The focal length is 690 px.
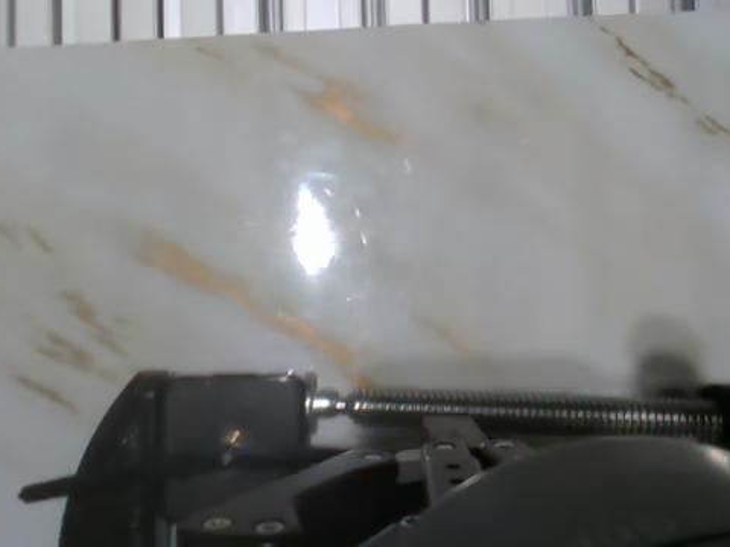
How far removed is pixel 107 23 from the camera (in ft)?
0.98

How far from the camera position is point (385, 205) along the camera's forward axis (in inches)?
11.67

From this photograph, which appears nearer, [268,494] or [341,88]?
[268,494]

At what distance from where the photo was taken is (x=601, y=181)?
0.30 m

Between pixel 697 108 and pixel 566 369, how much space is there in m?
0.13

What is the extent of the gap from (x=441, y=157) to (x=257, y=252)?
0.09 m

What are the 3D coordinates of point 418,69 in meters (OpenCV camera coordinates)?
(0.023, -0.089, 0.301)

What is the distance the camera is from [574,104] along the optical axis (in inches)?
11.90

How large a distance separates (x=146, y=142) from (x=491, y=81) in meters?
0.15

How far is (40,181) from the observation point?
0.29 metres

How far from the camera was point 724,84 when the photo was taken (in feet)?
1.00

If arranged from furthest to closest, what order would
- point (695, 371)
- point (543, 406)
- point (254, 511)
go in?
point (695, 371) → point (543, 406) → point (254, 511)

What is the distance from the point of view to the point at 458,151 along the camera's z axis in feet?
0.98

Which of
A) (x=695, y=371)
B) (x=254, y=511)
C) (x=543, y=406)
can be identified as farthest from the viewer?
(x=695, y=371)

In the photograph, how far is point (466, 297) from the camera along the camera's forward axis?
295mm

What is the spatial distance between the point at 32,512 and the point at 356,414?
0.467ft

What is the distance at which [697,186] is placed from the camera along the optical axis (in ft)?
0.99

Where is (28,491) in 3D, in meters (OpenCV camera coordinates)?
(-0.133, 0.086, 0.266)

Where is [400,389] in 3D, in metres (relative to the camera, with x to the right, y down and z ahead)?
(0.014, 0.047, 0.280)

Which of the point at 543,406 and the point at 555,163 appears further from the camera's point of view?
the point at 555,163

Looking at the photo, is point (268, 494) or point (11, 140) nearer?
point (268, 494)

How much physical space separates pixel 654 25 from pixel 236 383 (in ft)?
0.77
